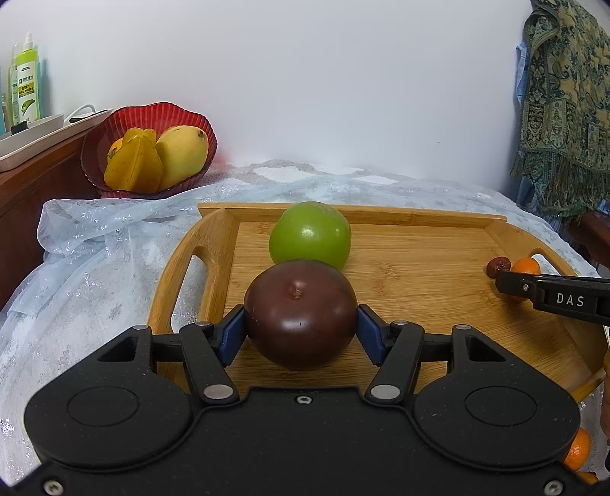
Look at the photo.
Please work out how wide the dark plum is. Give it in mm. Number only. 55
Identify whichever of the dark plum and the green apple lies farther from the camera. green apple
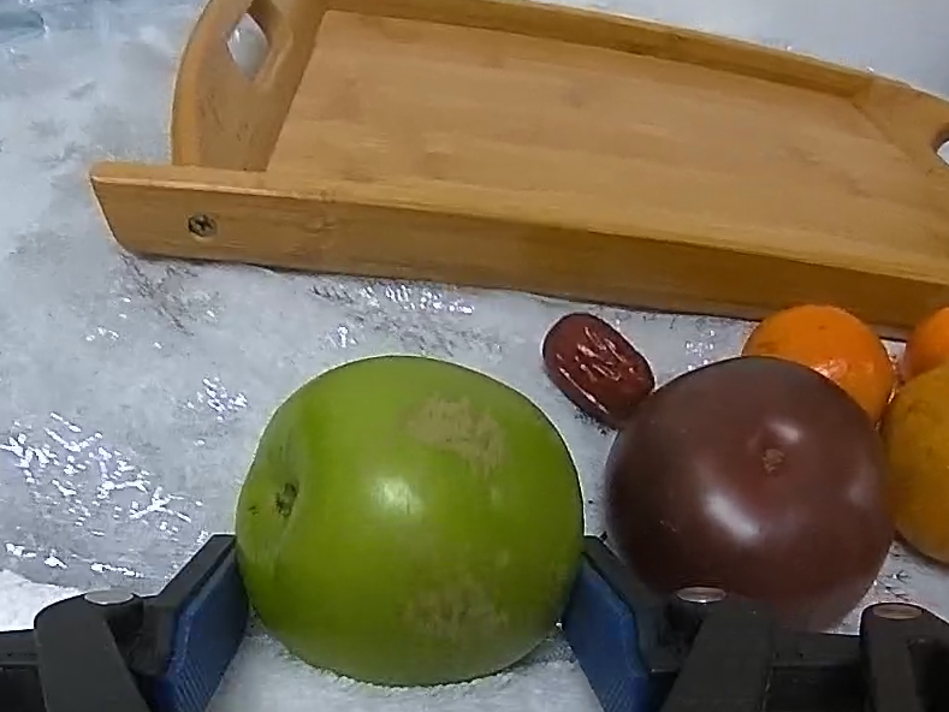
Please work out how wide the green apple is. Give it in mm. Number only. 55
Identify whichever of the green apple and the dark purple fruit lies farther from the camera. dark purple fruit
